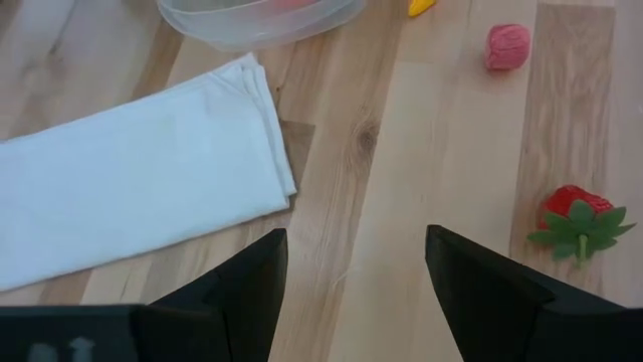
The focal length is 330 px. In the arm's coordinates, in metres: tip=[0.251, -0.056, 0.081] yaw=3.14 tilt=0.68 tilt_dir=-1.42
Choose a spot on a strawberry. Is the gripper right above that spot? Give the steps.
Strawberry: at (575, 218)
Where the gripper would land: (361, 265)
Offset right in the image ≈ 0.109 m
Offset up in the image ≈ 0.018 m
Image right, in the arm's axes = (cos(yaw), sin(yaw)) = (cos(3.14), sin(3.14)) = (-1.000, 0.002)
Image up, in the arm's axes = (-sin(yaw), cos(yaw)) = (-0.002, -1.000)
Move = offset right × image right + offset up × image up = 0.109 × (-1.000, 0.002) + 0.018 × (-0.002, -1.000) = (-0.109, -0.018) m
Target = tip + move = (0.251, -0.056) + (-0.109, -0.018) = (0.142, -0.074) m
Distance to move = √((-0.109)² + (-0.018)²) = 0.110 m
Lined up (within 0.02 m)? 0.110 ≥ 0.02, so no
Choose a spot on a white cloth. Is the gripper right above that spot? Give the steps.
White cloth: at (132, 202)
Where the gripper would land: (361, 265)
Offset right in the image ≈ -0.166 m
Offset up in the image ≈ 0.047 m
Image right, in the arm's axes = (cos(yaw), sin(yaw)) = (cos(3.14), sin(3.14)) = (-1.000, 0.002)
Image up, in the arm's axes = (-sin(yaw), cos(yaw)) = (-0.002, -1.000)
Move = offset right × image right + offset up × image up = -0.166 × (-1.000, 0.002) + 0.047 × (-0.002, -1.000) = (0.166, -0.047) m
Target = tip + move = (0.251, -0.056) + (0.166, -0.047) = (0.417, -0.103) m
Distance to move = √(0.166² + (-0.047)²) = 0.173 m
Lined up (within 0.02 m)? 0.173 ≥ 0.02, so no
